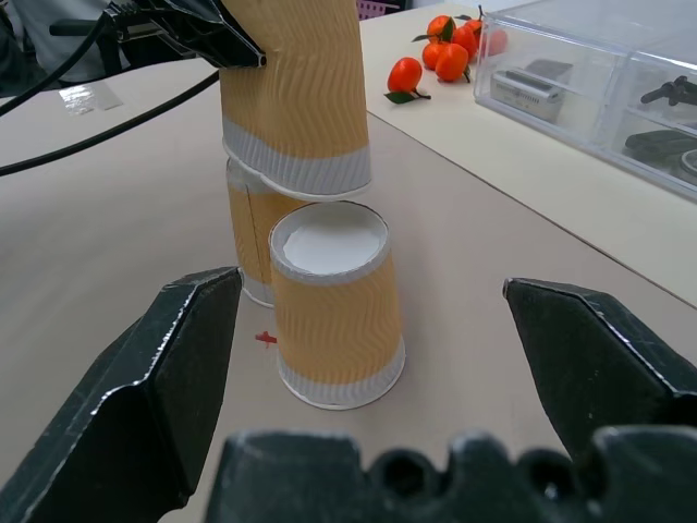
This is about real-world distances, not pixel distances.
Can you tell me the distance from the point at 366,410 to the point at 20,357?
0.668 ft

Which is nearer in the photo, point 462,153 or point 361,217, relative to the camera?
point 361,217

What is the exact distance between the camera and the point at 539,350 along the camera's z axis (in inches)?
3.45

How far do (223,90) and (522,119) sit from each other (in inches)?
13.63

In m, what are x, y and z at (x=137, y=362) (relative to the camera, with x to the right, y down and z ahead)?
(-0.029, 0.014, 0.059)

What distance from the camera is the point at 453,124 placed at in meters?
0.452

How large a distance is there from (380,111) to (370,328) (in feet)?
1.178

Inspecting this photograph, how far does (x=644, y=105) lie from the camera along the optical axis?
336 millimetres

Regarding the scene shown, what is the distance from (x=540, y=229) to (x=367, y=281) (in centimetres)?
19.9

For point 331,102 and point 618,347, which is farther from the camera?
point 331,102

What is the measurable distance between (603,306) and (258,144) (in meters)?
0.147

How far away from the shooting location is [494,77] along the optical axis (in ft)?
1.468

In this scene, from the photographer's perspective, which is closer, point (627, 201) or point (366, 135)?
point (366, 135)

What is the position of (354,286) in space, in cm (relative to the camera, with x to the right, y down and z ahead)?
(0.4, 1.1, 16.9)

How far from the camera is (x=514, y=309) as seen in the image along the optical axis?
9.9cm

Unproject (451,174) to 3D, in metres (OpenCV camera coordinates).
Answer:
(0.095, -0.074, 0.380)

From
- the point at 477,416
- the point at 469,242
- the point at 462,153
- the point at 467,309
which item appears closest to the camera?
the point at 477,416

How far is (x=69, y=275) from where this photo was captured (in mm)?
302

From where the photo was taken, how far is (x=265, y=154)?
0.593 feet

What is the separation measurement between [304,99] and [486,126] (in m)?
0.335

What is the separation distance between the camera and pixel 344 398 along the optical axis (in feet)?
0.687

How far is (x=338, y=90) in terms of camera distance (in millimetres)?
161

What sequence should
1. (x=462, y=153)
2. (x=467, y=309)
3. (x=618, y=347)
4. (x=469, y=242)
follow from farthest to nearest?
(x=462, y=153)
(x=469, y=242)
(x=467, y=309)
(x=618, y=347)
